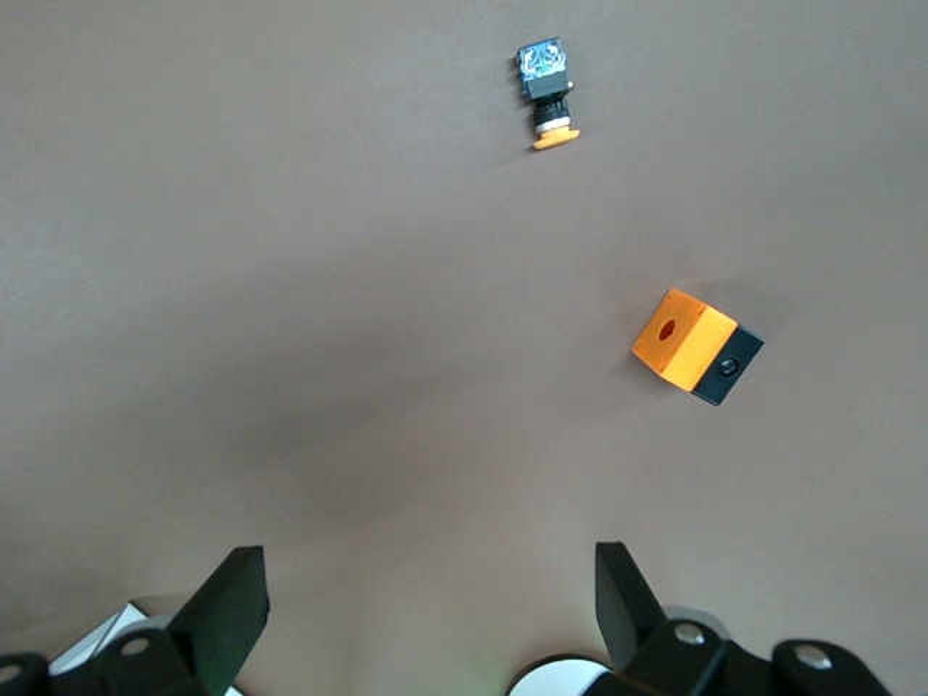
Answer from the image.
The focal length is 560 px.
Along the direction of approach, how far does the block near (690, 344) lie ahead of the tips? No need to be exact.
31cm
does the tool need to go right to center on the block near (690, 344)
Yes
Point the gripper at the block near (690, 344): going by the camera picture, up or down?
Up
